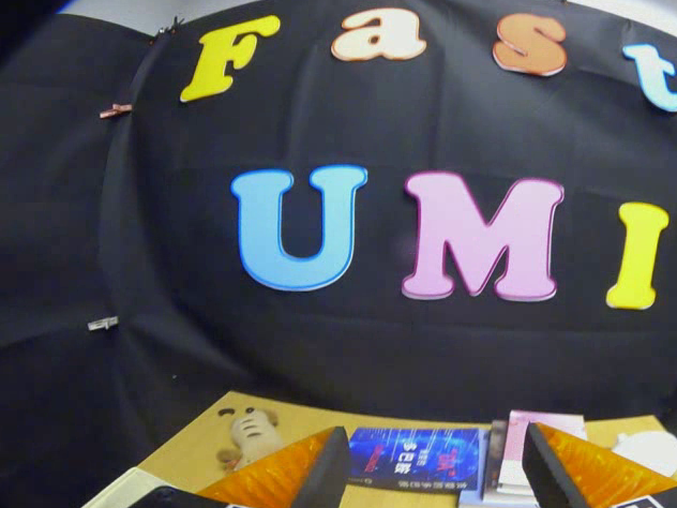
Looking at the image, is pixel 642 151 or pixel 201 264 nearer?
pixel 642 151

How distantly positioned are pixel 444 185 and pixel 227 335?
73.9 cm

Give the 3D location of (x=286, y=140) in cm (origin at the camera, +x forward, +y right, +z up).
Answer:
(86.8, -14.9, 33.2)

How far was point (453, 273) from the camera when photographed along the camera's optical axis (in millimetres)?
752

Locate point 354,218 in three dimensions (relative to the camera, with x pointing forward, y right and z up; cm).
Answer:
(81.6, 3.3, 9.5)

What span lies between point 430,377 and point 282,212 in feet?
1.920

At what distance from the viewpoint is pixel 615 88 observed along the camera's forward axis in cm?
60.7

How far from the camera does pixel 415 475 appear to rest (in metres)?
0.463

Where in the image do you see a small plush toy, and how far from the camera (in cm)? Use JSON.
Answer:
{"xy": [252, 435], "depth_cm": 61.4}

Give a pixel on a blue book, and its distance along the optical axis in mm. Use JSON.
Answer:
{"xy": [416, 458], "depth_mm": 513}

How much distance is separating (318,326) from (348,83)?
707 mm

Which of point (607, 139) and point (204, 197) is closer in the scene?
point (607, 139)

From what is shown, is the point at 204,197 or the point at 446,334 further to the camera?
the point at 204,197

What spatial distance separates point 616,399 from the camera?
63.4 cm

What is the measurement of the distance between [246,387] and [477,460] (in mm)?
738

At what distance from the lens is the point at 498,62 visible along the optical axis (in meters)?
0.700

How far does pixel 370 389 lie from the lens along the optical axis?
0.815m

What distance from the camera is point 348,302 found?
82.5cm

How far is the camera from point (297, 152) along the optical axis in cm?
85.9
